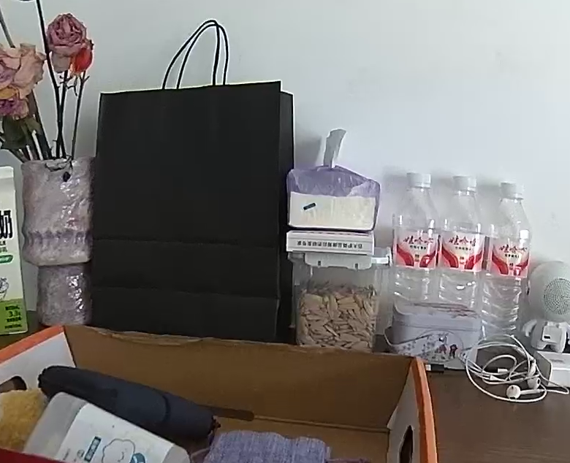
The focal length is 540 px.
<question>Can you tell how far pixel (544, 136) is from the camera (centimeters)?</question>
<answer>70</answer>
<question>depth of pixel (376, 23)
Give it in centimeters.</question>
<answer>73</answer>
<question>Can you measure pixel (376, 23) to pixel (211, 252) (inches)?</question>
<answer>16</answer>
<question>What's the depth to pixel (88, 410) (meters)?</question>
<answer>0.27</answer>
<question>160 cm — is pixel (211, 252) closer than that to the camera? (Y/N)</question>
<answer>Y.</answer>
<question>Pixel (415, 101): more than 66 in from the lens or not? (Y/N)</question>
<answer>N.</answer>
